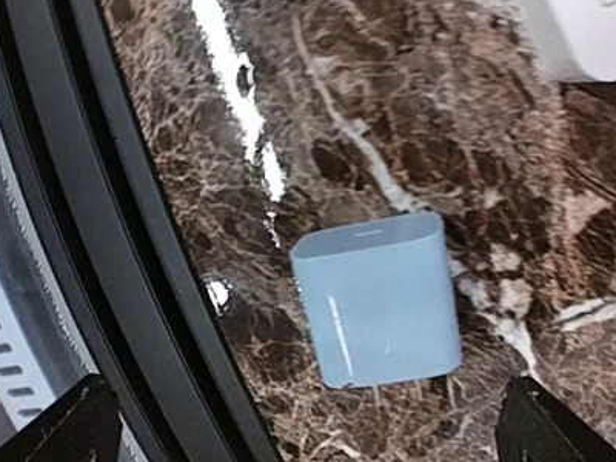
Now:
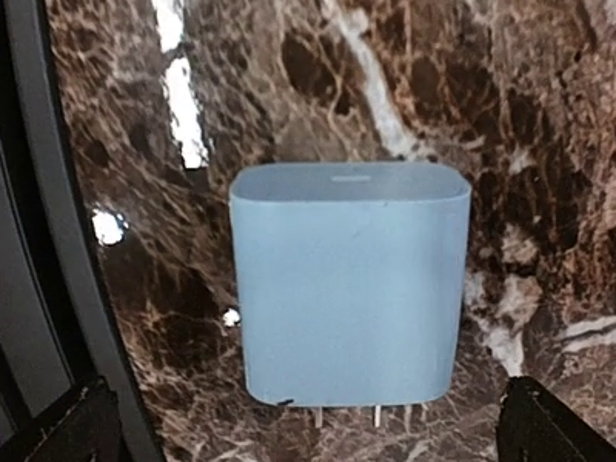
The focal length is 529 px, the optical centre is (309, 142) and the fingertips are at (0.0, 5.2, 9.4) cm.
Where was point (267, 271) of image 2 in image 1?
[318, 300]
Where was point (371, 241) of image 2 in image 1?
[379, 271]
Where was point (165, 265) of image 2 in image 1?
[260, 309]
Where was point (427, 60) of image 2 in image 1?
[410, 143]
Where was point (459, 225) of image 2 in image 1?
[439, 253]
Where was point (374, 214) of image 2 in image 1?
[380, 255]
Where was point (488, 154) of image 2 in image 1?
[467, 198]
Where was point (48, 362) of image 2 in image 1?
[186, 393]
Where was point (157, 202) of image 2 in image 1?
[249, 267]
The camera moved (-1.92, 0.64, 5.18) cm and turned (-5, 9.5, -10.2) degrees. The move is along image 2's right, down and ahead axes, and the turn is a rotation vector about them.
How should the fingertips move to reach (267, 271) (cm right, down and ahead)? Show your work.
In image 1: (318, 300)
Lens distortion: small
Without the rotation = (318, 300) rotated by (5, -9.5, 10.2) degrees = (207, 244)
Parallax in x = 207 - 267 = -60 px
Pixels from centre = 207 - 309 = -102 px
Depth = (focal length · move right - pixels from centre · move ahead) / parallax = (529 · (-1.92) - (-102) · 5.18) / (-60) = (-1015.68 - (-528.36)) / (-60) = -487.32 / (-60) = 8.1 cm
Right of the camera = (x - centre x) · depth / focal length = (267 - 309) · 8.1 / 529 = -0.6 cm
Down from the camera = (y - centre y) · depth / focal length = (271 - 142) · 8.1 / 529 = 2.0 cm
From the fingertips = (right, down, depth) - fingertips = (-0.6, 2.0, 8.1) - (0.0, 5.2, 9.4) = (-0.6, -3.2, -1.3) cm
Between the fingers? no
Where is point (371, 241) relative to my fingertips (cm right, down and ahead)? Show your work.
In image 1: (379, 271)
Lens distortion: small
Without the rotation = (379, 271) rotated by (5, -9.5, 10.2) degrees = (272, 225)
Parallax in x = 272 - 371 = -99 px
Pixels from centre = 272 - 309 = -37 px
Depth = (focal length · move right - pixels from centre · move ahead) / parallax = (529 · (-1.92) - (-37) · 5.18) / (-99) = (-1015.68 - (-191.66)) / (-99) = -824.02 / (-99) = 8.3 cm
Right of the camera = (x - centre x) · depth / focal length = (371 - 309) · 8.3 / 529 = 1.0 cm
Down from the camera = (y - centre y) · depth / focal length = (241 - 142) · 8.3 / 529 = 1.6 cm
From the fingertips = (right, down, depth) - fingertips = (1.0, 1.6, 8.3) - (0.0, 5.2, 9.4) = (1.0, -3.6, -1.1) cm
Between the fingers? no
